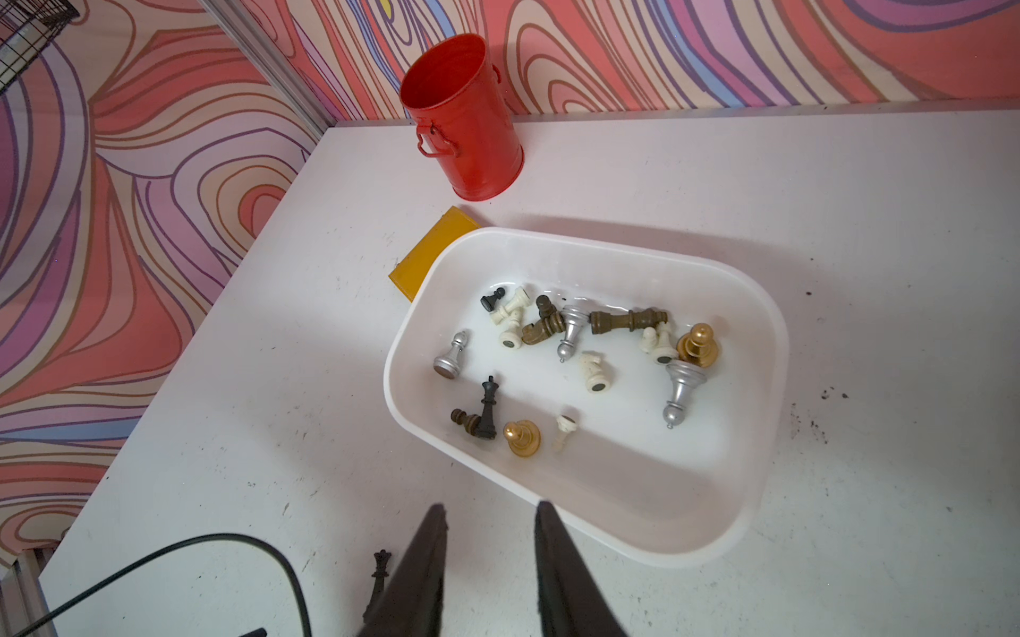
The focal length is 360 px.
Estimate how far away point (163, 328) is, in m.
0.551
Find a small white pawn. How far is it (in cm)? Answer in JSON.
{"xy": [522, 299], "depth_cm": 33.0}
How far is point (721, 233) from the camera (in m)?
0.297
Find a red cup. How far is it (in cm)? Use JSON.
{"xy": [451, 100], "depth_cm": 32.2}
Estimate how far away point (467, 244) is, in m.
0.319
